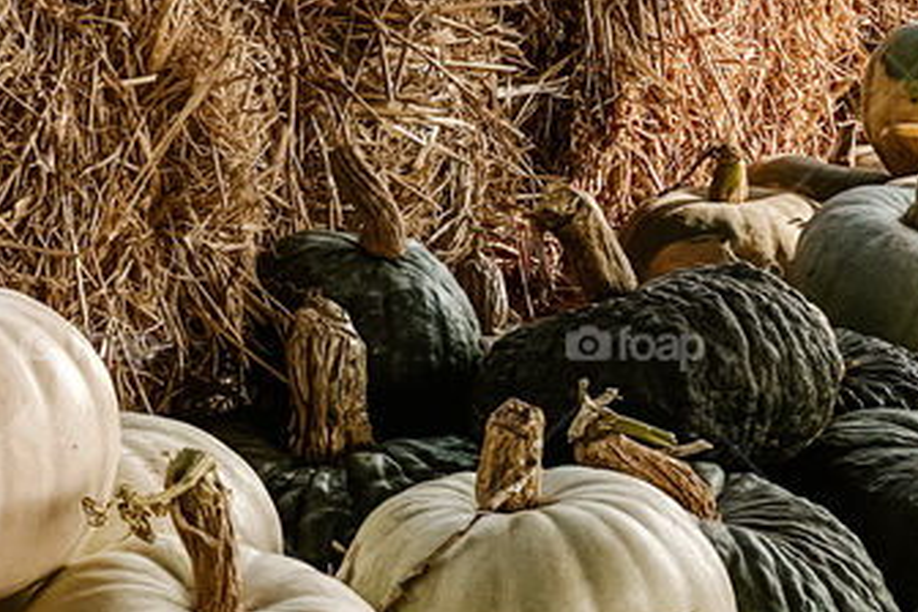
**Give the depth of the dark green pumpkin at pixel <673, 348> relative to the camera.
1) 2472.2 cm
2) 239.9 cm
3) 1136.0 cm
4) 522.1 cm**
2

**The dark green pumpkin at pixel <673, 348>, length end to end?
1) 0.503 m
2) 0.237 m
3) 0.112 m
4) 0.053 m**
2

